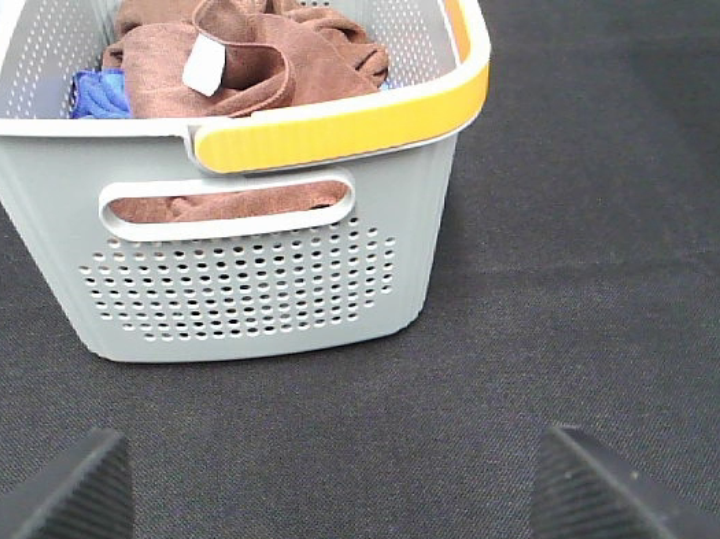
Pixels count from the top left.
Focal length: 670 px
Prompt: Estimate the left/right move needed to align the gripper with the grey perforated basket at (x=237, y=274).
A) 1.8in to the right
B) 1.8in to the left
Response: B

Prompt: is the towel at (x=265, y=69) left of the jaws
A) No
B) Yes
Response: B

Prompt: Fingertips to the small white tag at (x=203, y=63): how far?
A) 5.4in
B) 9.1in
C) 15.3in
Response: C

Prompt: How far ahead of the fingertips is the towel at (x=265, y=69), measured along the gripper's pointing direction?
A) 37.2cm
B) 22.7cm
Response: A

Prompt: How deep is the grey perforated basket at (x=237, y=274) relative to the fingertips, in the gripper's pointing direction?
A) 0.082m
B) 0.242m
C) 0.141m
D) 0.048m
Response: B

